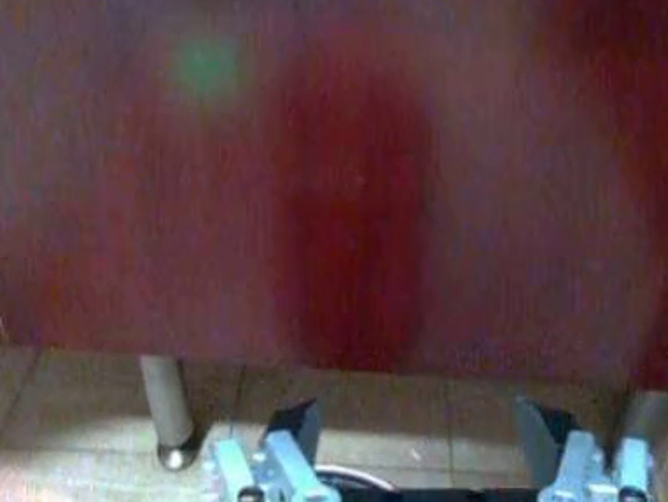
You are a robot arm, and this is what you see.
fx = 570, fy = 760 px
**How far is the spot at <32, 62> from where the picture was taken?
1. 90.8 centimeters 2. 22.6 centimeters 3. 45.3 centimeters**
3. 45.3 centimeters

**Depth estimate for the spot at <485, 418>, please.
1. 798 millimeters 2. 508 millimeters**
1. 798 millimeters

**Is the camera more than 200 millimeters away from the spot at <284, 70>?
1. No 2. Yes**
2. Yes

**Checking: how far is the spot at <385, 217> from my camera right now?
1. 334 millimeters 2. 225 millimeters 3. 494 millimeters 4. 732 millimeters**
3. 494 millimeters

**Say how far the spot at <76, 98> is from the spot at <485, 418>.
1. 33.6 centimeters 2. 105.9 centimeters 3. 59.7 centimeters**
3. 59.7 centimeters

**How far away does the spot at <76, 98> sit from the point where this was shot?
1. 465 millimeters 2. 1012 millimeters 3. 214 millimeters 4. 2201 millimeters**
1. 465 millimeters

